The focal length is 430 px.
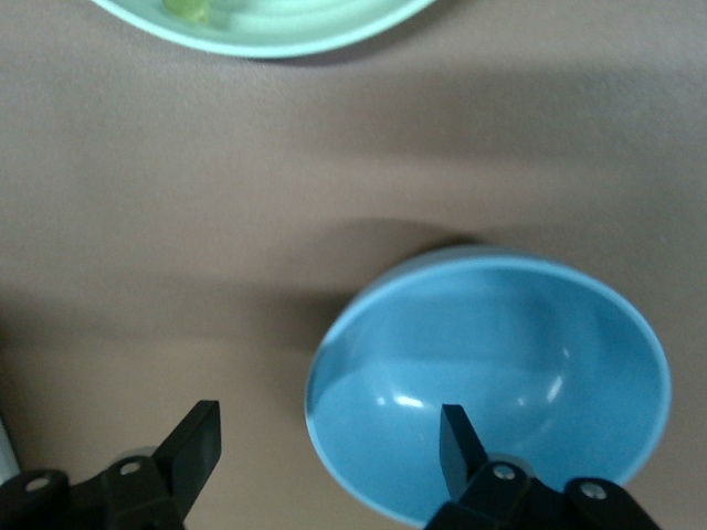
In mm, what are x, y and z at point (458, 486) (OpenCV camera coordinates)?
(30, 63, 123)

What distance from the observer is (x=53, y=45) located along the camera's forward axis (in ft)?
0.555

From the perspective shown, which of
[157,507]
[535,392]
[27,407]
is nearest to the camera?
[157,507]

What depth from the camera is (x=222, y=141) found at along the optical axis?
18.1cm

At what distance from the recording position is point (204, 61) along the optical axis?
168mm

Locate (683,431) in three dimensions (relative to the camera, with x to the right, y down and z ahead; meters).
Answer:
(0.174, 0.086, 0.227)

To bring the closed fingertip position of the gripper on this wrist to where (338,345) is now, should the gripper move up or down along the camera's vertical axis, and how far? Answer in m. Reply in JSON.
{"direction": "up", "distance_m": 0.031}

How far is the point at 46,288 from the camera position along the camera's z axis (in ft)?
0.712

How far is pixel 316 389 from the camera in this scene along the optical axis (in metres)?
0.171

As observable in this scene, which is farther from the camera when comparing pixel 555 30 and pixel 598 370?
pixel 598 370

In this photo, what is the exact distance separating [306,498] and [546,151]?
0.791ft

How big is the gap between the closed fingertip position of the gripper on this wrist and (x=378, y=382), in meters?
0.051

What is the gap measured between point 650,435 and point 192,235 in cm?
20.9

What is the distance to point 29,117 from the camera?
18.1 centimetres

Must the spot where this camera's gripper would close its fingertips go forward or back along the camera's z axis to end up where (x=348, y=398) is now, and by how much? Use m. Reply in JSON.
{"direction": "forward", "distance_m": 0.032}

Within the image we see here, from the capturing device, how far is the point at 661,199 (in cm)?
17.8

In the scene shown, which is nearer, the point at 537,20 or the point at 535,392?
the point at 537,20

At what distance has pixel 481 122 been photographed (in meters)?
0.170

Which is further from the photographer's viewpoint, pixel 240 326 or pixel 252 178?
pixel 240 326

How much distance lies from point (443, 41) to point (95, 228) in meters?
0.175

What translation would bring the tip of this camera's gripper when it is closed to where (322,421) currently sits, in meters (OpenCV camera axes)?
(-0.004, 0.001, 0.015)

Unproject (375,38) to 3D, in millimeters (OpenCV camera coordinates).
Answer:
(7, -87, 160)

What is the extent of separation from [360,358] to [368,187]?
80 mm

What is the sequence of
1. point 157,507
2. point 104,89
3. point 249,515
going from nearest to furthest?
point 157,507 → point 104,89 → point 249,515

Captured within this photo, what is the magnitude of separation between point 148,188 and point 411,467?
0.179 m

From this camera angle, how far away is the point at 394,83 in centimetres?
16.6
